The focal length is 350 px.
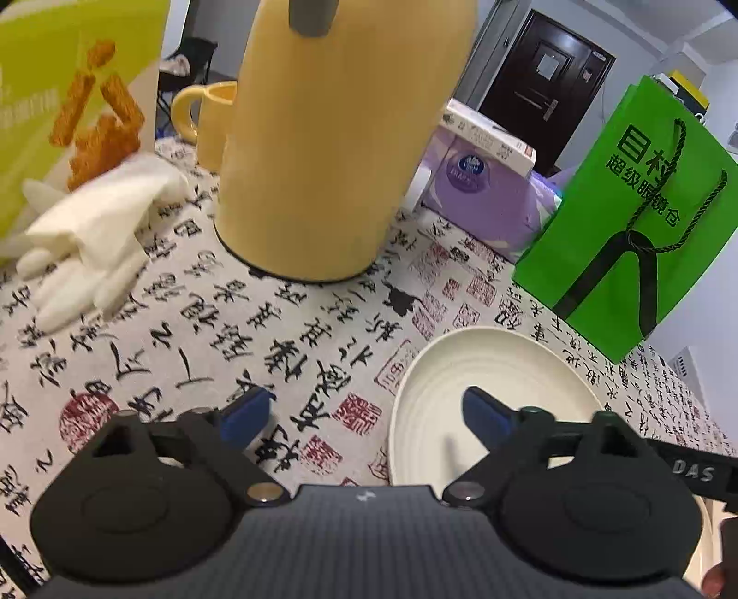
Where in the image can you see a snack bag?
(69,102)

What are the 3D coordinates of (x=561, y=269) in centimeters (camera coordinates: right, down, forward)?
(20.7, -4.0, 32.7)

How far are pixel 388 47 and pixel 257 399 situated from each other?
174 millimetres

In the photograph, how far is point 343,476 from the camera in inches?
6.40

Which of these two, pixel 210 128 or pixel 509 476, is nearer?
pixel 509 476

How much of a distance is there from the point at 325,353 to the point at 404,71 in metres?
0.171

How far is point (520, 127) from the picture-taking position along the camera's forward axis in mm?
3793

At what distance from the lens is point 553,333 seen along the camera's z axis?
322mm

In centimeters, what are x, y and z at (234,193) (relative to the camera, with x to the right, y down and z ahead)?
(-9.0, -7.6, 21.2)

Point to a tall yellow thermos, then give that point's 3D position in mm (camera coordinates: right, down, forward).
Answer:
[342,138], at (-14, -92, 173)

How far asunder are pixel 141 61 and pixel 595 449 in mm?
355

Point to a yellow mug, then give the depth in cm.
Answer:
(208, 120), 27.4 cm

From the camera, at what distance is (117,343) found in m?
0.160

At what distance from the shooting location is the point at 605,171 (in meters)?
0.256

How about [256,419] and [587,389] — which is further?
[587,389]

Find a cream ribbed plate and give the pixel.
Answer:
(489, 387)

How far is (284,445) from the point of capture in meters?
0.164

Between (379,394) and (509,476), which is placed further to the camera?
(379,394)

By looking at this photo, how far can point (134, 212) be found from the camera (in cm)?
19.3

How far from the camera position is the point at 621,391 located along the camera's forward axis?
0.293 meters

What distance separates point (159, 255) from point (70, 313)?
82mm
